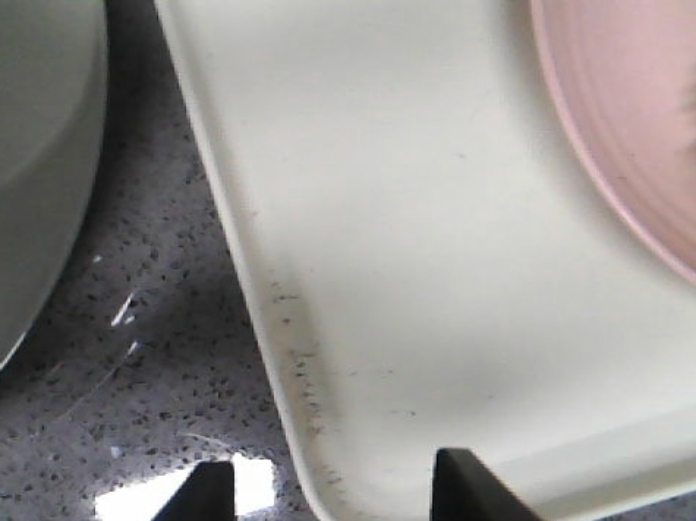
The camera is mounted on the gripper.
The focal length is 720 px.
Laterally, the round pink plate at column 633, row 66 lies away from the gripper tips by 9.0 centimeters right.
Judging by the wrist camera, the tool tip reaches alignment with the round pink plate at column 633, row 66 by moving up.
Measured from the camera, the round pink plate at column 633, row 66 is 21.1 centimeters away.
